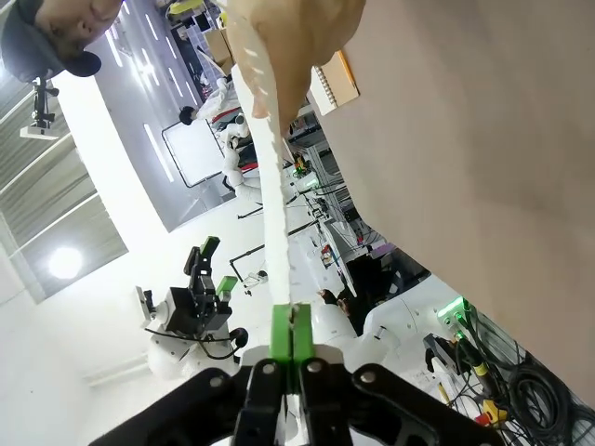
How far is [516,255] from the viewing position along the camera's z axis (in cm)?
26.9

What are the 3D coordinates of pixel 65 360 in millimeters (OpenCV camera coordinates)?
(-3426, 1936, 3888)

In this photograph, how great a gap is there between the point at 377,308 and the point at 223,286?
0.44 metres

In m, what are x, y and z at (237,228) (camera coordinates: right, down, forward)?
(-0.732, -0.022, 4.082)

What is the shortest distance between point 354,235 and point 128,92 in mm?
3865

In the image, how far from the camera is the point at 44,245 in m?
3.84

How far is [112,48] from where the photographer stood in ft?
13.24

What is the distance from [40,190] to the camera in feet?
12.08

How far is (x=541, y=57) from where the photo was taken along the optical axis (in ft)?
0.47

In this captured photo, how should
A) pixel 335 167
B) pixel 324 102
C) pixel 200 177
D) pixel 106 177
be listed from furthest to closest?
pixel 200 177 → pixel 106 177 → pixel 335 167 → pixel 324 102

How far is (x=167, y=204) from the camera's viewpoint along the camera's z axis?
4.32m

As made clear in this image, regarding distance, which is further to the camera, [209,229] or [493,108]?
[209,229]

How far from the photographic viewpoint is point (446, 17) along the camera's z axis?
0.673 feet

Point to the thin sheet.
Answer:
[271, 195]

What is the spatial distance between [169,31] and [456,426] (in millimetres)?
6546

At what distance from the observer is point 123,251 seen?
406.1 cm

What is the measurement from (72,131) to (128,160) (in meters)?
0.97

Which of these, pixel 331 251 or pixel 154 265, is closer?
pixel 331 251
